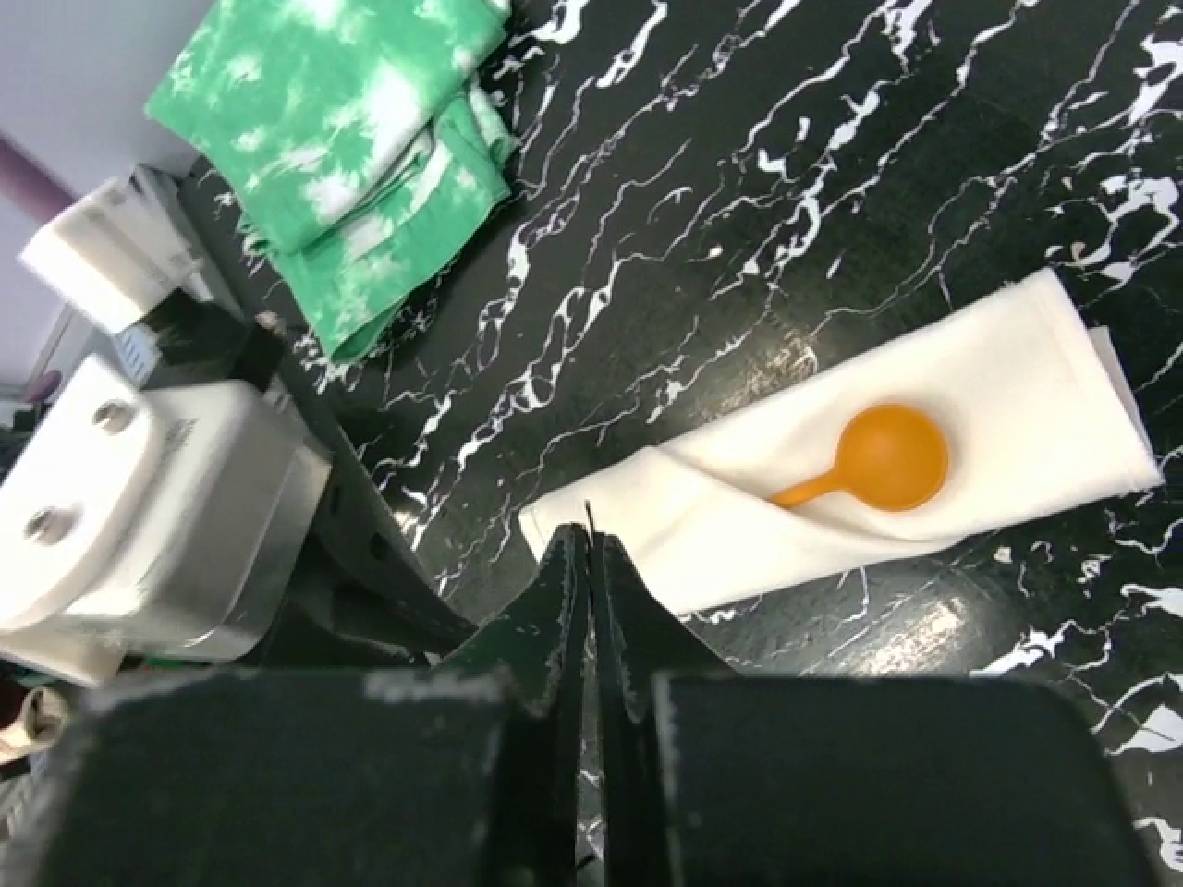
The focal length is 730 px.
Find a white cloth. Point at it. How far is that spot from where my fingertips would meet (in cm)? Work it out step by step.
Where the fingertips would meet: pixel (590, 545), depth ≈ 14.9 cm
White cloth: pixel (1024, 388), depth ≈ 25.7 cm
Forward = object depth - fingertip depth = 25.7 - 14.9 = 10.8 cm
Right of the fingertips ≈ 15.4 cm
Down from the fingertips ≈ -4.2 cm
Total distance = √(forward² + right² + down²) = √(10.8² + 15.4² + (-4.2)²) = 19.3 cm
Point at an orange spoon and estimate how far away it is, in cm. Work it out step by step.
Position in the image: (893, 451)
Edges: (858, 498), (861, 413)
Span in pixels = √((861 - 858)² + (498 - 413)²) = 85 px
Actual span ≈ 3.3 cm
Depth = focal length · actual span / span in pixels = 730 · 3.3 / 85 = 28.3 cm
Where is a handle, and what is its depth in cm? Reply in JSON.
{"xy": [823, 485], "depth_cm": 29.6}
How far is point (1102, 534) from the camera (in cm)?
27.5
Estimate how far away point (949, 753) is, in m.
0.032
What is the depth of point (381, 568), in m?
0.210
